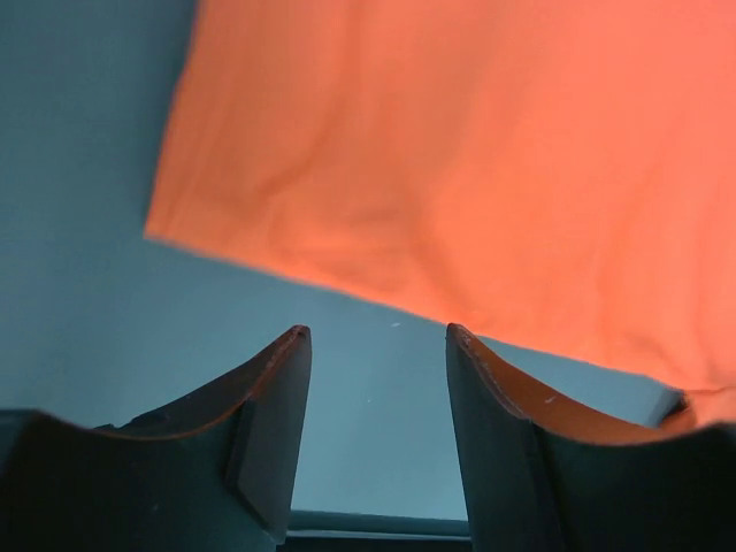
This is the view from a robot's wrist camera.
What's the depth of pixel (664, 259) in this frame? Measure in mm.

273 millimeters

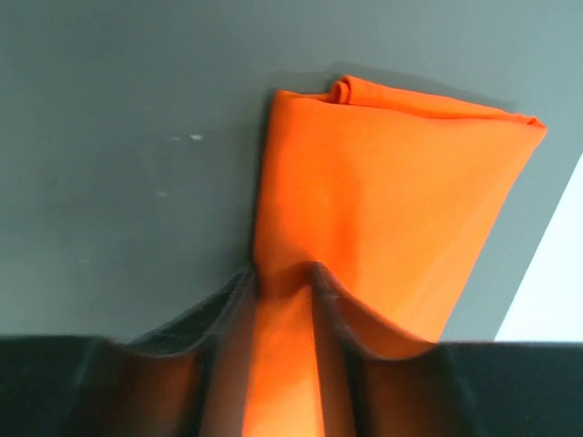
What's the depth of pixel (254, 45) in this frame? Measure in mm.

112 millimeters

